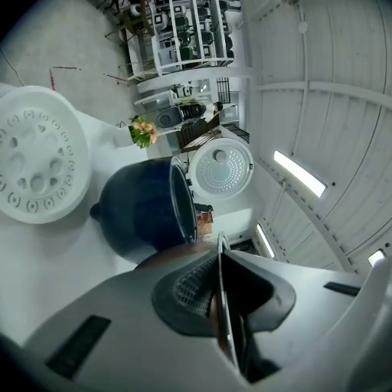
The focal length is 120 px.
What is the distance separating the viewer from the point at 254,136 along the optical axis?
2.722 metres

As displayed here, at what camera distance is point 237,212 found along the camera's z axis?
11.278 ft

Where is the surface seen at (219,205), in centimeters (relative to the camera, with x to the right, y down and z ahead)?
(75.9, 31.7, 372.4)

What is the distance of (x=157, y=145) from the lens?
9.409 feet

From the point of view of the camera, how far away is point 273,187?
2654 millimetres

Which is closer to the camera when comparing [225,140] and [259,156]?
[225,140]

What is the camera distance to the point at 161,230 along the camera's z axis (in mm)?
202

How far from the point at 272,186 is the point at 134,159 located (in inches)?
126.34

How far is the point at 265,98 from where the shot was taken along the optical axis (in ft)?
6.297

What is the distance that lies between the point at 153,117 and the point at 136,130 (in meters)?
2.794

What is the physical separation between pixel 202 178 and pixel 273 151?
279.2cm

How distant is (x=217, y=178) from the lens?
453 millimetres

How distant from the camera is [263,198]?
333.1 centimetres

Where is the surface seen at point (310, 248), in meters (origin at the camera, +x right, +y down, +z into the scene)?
(2.316, 1.136, 1.563)

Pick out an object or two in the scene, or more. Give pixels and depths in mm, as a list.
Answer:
- pot (142, 210): 200 mm

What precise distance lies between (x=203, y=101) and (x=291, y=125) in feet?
5.530

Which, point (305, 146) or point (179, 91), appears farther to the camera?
point (179, 91)

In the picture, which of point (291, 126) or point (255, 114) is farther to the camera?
point (255, 114)
